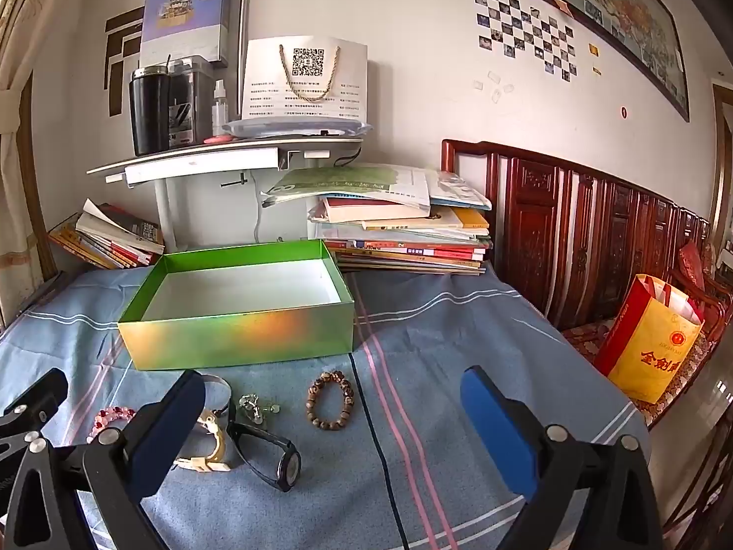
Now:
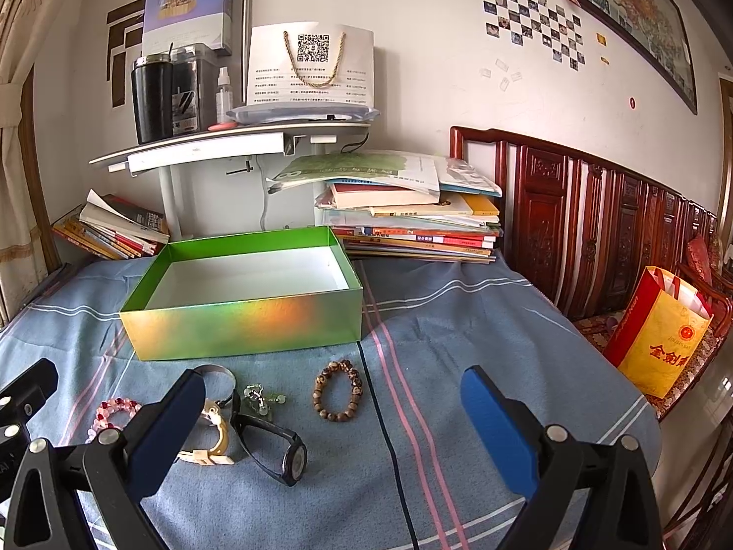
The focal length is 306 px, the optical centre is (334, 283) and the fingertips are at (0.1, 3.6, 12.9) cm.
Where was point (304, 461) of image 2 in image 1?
[298, 468]
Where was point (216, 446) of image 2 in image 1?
[213, 453]
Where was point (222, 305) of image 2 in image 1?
[218, 317]
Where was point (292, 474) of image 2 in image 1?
[287, 480]
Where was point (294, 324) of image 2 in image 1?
[287, 335]
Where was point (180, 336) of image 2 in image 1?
[176, 347]
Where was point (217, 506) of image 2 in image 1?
[214, 510]
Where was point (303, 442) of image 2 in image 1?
[297, 450]
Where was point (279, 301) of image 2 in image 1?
[273, 314]
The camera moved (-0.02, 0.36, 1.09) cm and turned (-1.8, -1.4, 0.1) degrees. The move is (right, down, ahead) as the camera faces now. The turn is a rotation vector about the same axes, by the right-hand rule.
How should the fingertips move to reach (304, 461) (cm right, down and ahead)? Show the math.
Match in image 1: (298, 468)
Lens distortion: too large to triangulate
Depth: about 21.4 cm
Right of the camera: about -2.4 cm
Down from the camera: about 14.3 cm
From the fingertips = (right, down, depth) - fingertips = (-2.4, 14.3, 21.4) - (0.1, 3.6, 12.9) = (-2.5, 10.7, 8.5) cm
Would closing now pinch that exact spot? no
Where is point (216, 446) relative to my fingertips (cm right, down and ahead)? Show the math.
Match in image 1: (213, 453)
Lens distortion: too large to triangulate
Depth: about 21.9 cm
Right of the camera: about -10.0 cm
Down from the camera: about 13.9 cm
From the fingertips = (right, down, depth) - fingertips = (-10.0, 13.9, 21.9) - (0.1, 3.6, 12.9) = (-10.1, 10.3, 9.0) cm
Would closing now pinch that exact spot? no
